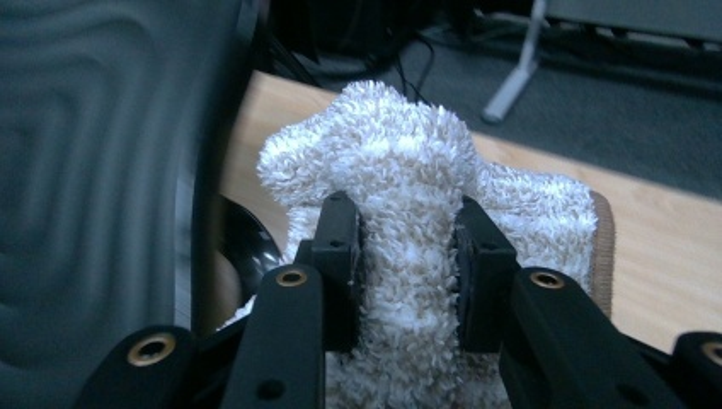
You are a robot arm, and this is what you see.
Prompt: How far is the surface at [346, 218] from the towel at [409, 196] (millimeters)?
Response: 17 millimeters

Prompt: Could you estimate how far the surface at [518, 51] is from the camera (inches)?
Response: 66 inches

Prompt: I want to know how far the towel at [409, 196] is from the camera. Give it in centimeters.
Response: 9 centimeters

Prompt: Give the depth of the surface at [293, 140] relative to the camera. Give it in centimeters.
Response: 12 centimeters

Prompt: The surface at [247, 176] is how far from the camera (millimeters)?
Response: 392 millimeters

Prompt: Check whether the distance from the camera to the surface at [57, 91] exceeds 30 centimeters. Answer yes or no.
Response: no

